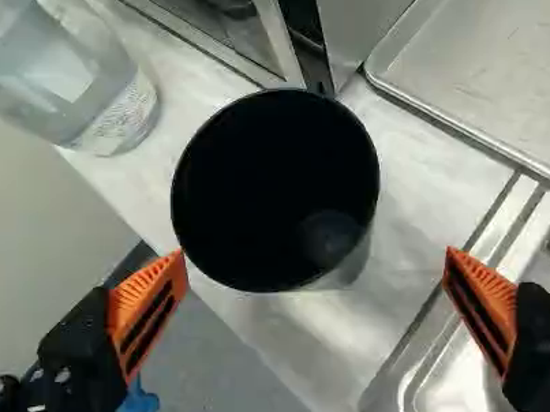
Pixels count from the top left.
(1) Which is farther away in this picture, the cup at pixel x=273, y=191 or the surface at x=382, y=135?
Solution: surface at x=382, y=135
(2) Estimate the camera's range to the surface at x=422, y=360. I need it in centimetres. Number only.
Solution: 23.9
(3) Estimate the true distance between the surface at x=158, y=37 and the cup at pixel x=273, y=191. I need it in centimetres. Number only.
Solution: 30.8
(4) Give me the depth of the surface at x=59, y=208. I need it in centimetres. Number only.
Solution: 100.9
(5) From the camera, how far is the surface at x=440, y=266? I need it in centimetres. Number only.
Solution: 25.1
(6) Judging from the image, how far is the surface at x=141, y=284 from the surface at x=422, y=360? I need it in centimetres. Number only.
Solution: 20.5
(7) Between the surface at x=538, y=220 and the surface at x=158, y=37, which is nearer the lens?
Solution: surface at x=538, y=220
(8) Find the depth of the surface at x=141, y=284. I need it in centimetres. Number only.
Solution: 15.3
